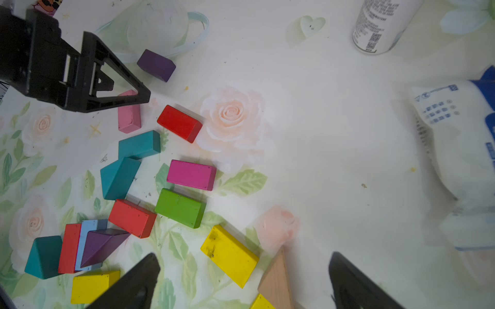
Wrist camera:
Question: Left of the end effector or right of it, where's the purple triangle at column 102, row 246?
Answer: left

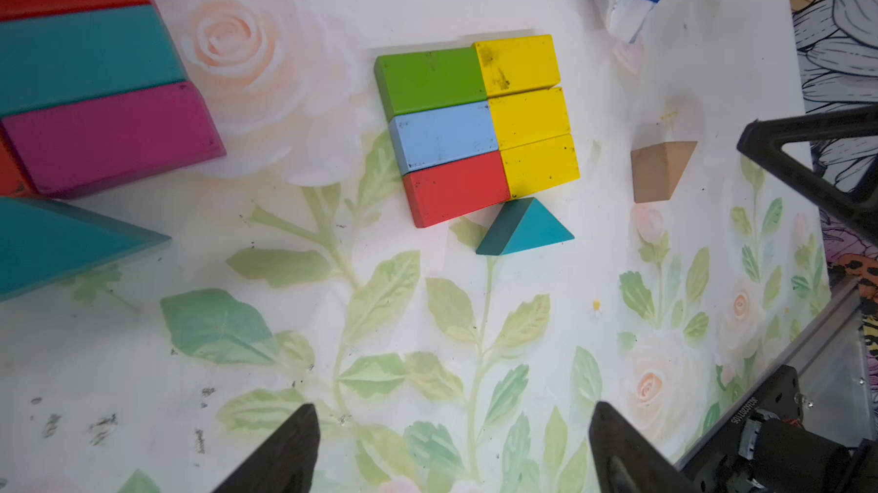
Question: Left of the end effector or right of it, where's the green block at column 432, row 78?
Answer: left

